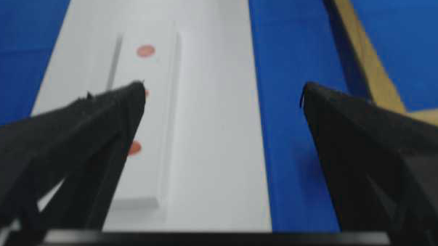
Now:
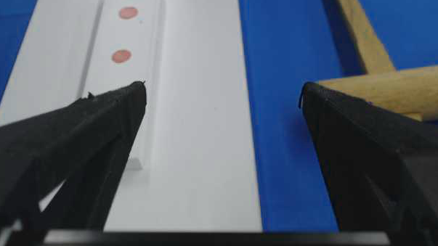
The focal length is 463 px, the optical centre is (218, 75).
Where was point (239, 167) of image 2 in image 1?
[253, 207]
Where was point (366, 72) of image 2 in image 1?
hidden
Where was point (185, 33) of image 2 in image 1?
[200, 71]
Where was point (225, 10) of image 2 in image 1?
[239, 48]
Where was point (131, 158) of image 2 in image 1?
[149, 196]
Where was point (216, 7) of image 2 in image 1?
[230, 45]
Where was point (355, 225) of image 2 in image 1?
on the gripper
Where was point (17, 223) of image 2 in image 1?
on the gripper
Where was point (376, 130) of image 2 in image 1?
on the gripper
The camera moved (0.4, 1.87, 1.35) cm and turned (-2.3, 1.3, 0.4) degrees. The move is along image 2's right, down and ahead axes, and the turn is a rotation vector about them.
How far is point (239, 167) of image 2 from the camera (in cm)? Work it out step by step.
Match in image 1: (253, 207)
Lens distortion: small
Without the rotation = (253, 207) rotated by (2.3, -1.3, -0.4) degrees = (243, 187)
Disparity in y = 187 − 167 = 20 px
Pixels from centre = 187 − 75 = 112 px
Depth = (focal length × move down − pixels from centre × move ahead) ÷ disparity = (463 × 1.87 − 112 × 1.35) ÷ 20 = (865.81 − 151.2) ÷ 20 = 714.61 ÷ 20 = 35.7 cm
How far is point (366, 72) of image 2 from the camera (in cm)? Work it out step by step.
Match in image 1: hidden, so can't triangulate
Estimated depth ≈ 38.7 cm
